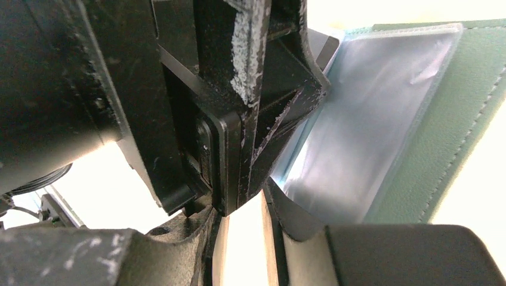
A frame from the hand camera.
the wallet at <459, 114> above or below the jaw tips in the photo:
above
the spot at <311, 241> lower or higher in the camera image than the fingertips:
lower
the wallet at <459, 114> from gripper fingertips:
0.107 m
